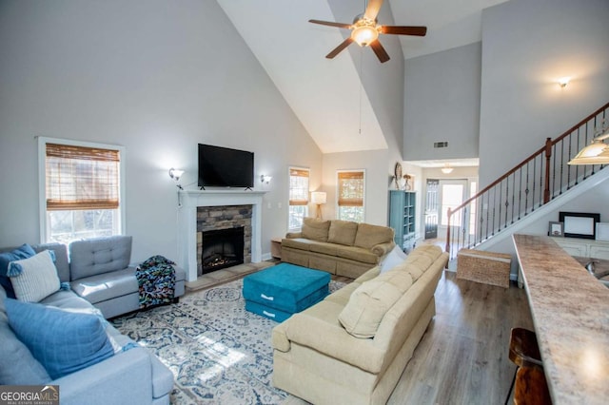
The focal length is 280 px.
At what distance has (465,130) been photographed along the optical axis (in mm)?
6934

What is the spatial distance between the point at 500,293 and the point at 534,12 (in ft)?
18.0

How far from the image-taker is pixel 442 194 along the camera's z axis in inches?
376

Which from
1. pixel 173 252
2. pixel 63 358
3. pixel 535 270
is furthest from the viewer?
pixel 173 252

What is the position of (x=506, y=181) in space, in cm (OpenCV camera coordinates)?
(422, -45, 584)

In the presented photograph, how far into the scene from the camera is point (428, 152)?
7.47 m

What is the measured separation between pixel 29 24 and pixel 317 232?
5.18 meters

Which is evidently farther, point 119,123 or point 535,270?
point 119,123

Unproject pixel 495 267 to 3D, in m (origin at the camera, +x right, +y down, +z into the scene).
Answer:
(3.25, 1.11, 4.77)

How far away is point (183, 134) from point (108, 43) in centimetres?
151

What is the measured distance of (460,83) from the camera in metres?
6.96

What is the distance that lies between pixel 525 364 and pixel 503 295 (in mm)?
3218

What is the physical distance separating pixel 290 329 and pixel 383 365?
0.69 m

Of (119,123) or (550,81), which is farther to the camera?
(550,81)

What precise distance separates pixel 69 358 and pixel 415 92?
8.39 m

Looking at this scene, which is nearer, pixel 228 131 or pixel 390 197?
pixel 228 131

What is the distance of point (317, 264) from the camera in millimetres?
5480

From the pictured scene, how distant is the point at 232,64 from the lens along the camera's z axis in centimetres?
542

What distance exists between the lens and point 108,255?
3652 mm

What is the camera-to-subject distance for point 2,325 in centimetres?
149

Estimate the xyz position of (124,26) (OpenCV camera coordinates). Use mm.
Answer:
(-2524, -2471, 3918)

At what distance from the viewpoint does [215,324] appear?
3297 millimetres

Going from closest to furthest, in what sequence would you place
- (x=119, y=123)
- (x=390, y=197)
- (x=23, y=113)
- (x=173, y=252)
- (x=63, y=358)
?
1. (x=63, y=358)
2. (x=23, y=113)
3. (x=119, y=123)
4. (x=173, y=252)
5. (x=390, y=197)
